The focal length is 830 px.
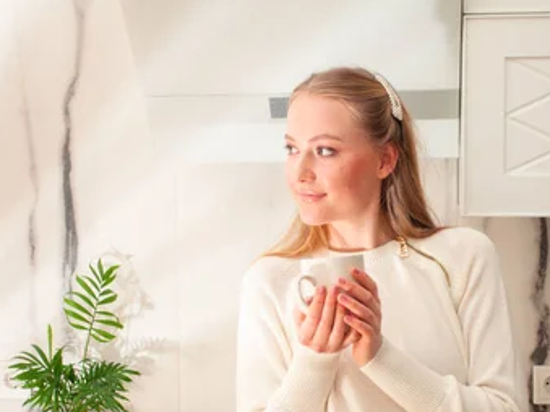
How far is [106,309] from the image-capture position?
195 cm

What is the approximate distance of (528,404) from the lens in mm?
1829

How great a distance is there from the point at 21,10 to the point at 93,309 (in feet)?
2.32

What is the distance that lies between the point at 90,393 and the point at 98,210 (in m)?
0.43

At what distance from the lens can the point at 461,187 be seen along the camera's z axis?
1.58 m

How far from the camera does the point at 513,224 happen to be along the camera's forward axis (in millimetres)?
1850

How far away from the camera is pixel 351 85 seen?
1177 millimetres

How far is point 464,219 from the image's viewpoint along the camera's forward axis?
1.85 m

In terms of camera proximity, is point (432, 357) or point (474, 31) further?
point (474, 31)

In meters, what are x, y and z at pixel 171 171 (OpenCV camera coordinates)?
(-0.24, -0.08, 1.93)

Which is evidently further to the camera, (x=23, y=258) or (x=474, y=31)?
(x=23, y=258)

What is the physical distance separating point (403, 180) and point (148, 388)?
3.20 feet

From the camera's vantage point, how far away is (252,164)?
1.91 meters

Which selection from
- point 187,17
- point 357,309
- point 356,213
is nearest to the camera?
point 357,309

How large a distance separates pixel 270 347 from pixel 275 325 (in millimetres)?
33

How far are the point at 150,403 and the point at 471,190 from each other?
35.6 inches

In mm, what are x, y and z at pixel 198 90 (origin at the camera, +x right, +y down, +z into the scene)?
(-170, -260, 1900)

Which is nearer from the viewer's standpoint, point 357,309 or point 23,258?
point 357,309

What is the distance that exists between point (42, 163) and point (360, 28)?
2.62 ft

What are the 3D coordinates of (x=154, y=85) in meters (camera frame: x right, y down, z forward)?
(-0.27, -0.27, 1.93)

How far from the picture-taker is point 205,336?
1925 millimetres

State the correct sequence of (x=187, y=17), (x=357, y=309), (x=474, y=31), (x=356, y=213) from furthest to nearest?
(x=187, y=17) → (x=474, y=31) → (x=356, y=213) → (x=357, y=309)

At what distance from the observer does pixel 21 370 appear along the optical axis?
6.43 ft
